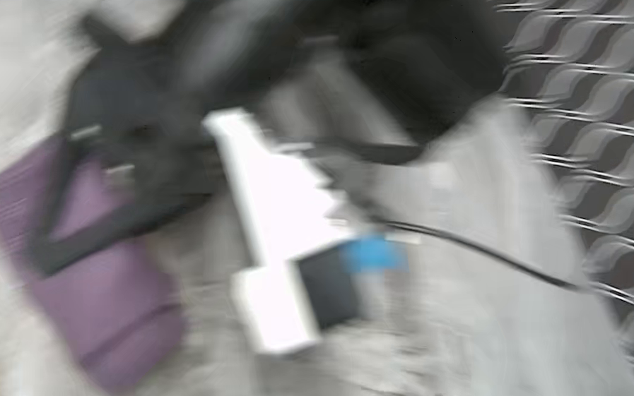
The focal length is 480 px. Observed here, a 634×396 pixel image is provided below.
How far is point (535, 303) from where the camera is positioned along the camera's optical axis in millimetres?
479

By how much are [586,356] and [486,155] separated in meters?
0.206

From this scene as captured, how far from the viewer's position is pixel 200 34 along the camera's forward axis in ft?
0.577

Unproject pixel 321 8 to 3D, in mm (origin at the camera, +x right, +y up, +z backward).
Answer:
(1, 73, -190)

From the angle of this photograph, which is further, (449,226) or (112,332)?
(449,226)

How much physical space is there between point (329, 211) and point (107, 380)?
11.6 centimetres

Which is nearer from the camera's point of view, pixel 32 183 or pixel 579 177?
pixel 32 183

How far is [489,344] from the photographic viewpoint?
0.409 metres

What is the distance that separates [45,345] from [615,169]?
2.072 ft

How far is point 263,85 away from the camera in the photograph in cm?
19.6

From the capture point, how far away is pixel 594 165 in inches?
24.66

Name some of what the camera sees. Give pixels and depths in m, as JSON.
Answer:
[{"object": "sock", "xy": [92, 280], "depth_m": 0.192}]

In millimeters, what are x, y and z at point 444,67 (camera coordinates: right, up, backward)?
(53, 53, -205)

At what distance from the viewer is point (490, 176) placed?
0.523 metres

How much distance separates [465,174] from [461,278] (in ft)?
0.373

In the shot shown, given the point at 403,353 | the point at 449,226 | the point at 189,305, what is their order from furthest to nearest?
the point at 449,226
the point at 403,353
the point at 189,305

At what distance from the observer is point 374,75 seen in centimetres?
21.0

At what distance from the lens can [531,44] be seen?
2.234 feet
